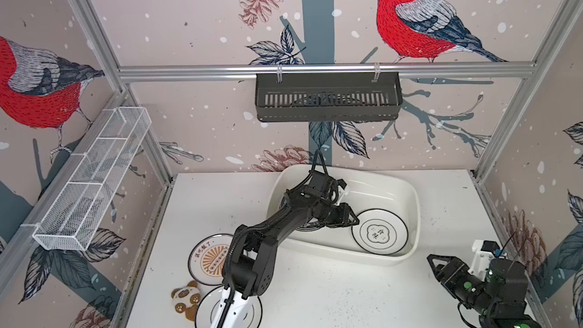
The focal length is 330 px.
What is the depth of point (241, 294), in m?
0.664
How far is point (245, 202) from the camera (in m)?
1.165
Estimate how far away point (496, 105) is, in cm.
105.8
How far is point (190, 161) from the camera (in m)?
1.230
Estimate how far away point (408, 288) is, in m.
0.965
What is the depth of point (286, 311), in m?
0.905
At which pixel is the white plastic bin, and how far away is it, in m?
(364, 186), 1.148 m
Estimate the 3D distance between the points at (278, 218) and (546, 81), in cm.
87.2
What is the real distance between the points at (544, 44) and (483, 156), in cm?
42.0
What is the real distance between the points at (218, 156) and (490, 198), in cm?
101.8
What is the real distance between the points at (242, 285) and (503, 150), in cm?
100.9
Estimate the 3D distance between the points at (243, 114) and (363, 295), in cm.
68.6
